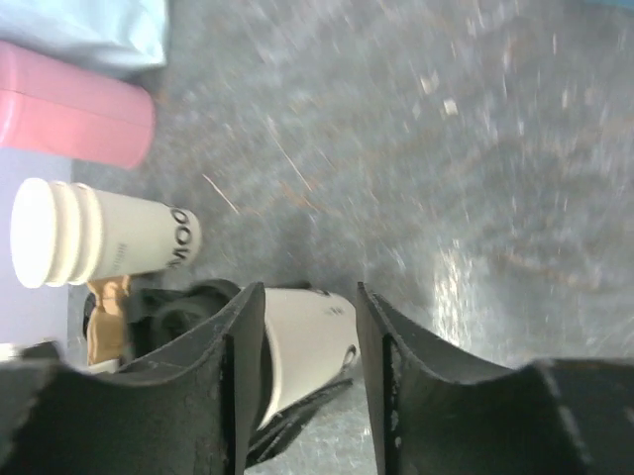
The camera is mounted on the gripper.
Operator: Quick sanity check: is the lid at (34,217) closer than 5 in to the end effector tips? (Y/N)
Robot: N.
